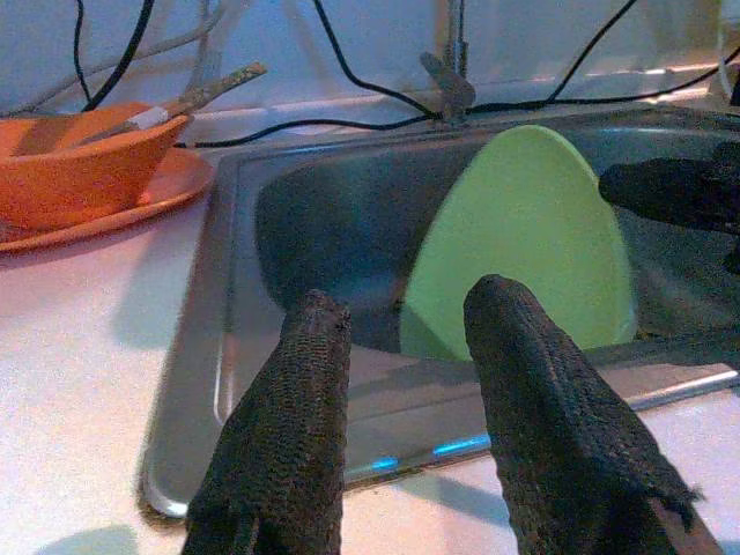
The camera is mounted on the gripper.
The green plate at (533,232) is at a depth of 30.2 centimetres.
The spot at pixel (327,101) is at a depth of 51.9 centimetres.
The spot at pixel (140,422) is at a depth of 16.1 centimetres.
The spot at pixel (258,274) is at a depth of 25.6 centimetres.
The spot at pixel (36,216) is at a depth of 28.9 centimetres.
